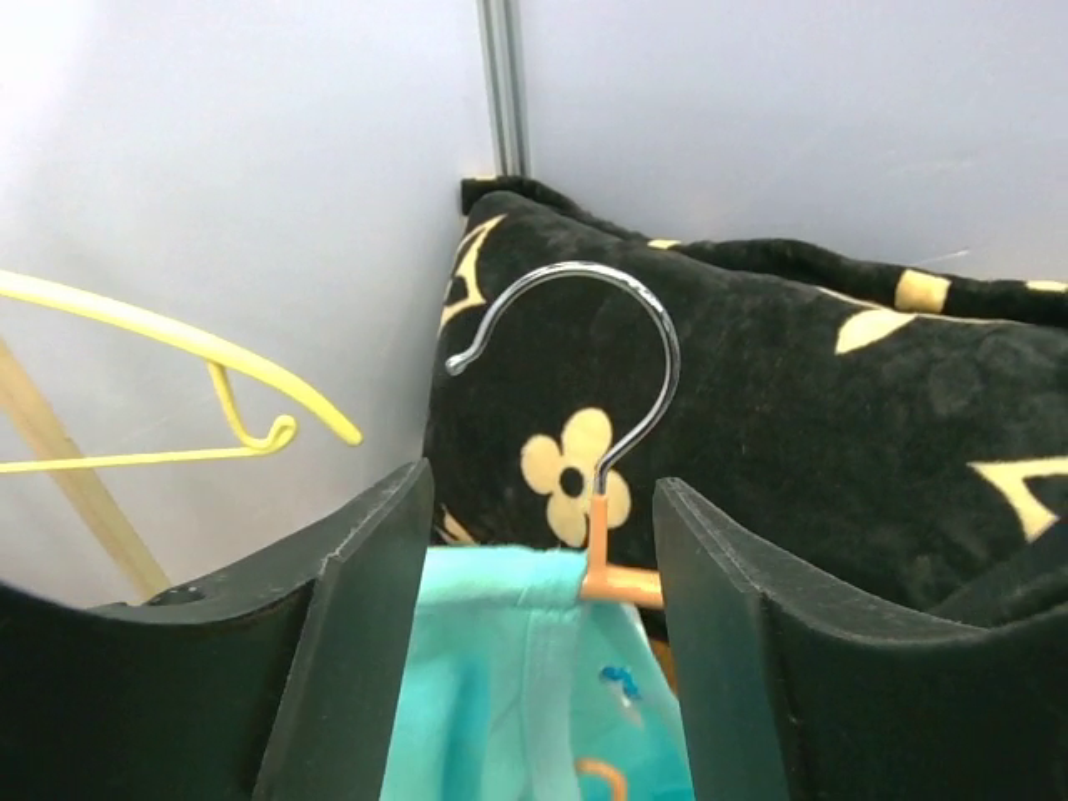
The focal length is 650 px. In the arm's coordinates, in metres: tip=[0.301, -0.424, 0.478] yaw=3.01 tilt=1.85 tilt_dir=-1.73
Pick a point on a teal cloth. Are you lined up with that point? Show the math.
Teal cloth: at (506, 693)
Spot straight below the gripper: (551, 587)
Offset right in the picture ≈ -0.015 m
Offset up in the picture ≈ -0.007 m
Picture right, in the arm's axes = (cos(yaw), sin(yaw)) = (cos(3.01), sin(3.01)) = (-0.991, 0.131)
Picture up, in the arm's axes = (-sin(yaw), cos(yaw)) = (-0.131, -0.991)
Move = offset right · picture right + offset up · picture up = -0.015 · (-0.991, 0.131) + (-0.007) · (-0.131, -0.991) = (0.016, 0.005) m
Goal = tip + move = (0.301, -0.424) + (0.016, 0.005) = (0.317, -0.419) m
Length of the move = √(0.016² + 0.005²) = 0.017 m
Lined up (within 0.02 m)? 0.017 < 0.02, so yes
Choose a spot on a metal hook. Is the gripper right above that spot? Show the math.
Metal hook: at (613, 276)
Spot straight below the gripper: (551, 587)
Offset right in the picture ≈ 0.040 m
Offset up in the picture ≈ 0.400 m
Picture right, in the arm's axes = (cos(yaw), sin(yaw)) = (cos(3.01), sin(3.01)) = (-0.991, 0.131)
Picture up, in the arm's axes = (-sin(yaw), cos(yaw)) = (-0.131, -0.991)
Move = offset right · picture right + offset up · picture up = 0.040 · (-0.991, 0.131) + 0.400 · (-0.131, -0.991) = (-0.092, -0.391) m
Goal = tip + move = (0.301, -0.424) + (-0.092, -0.391) = (0.209, -0.815) m
Length of the move = √((-0.092)² + (-0.391)²) = 0.402 m
Lined up (within 0.02 m)? 0.402 ≥ 0.02, so no
